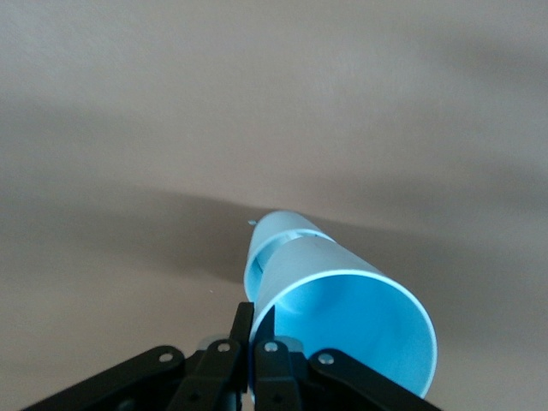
Guess how far the grey-blue cup at pixel (279, 232) is from the lens.
Approximately 25.2 cm.
i need the depth for pixel (330, 128)
It's 29.2 cm away.
What's nearer the camera in this picture, the sky-blue cup at pixel (342, 313) or pixel (434, 53)?
Closer: the sky-blue cup at pixel (342, 313)
Which is at a greater distance from the camera, pixel (419, 122) or pixel (515, 271)?
I'd go with pixel (515, 271).
Report the depth value at pixel (230, 41).
Looks like 26.4 cm.
What's the camera depth reading for pixel (104, 397)?
It's 9.1 cm away.
In this image, is pixel (312, 298) over 46 cm away from the camera? Yes or no?
No.
How far apart, point to point, are the grey-blue cup at pixel (279, 232) and the sky-blue cup at pixel (342, 313)?
It's about 7.6 cm.
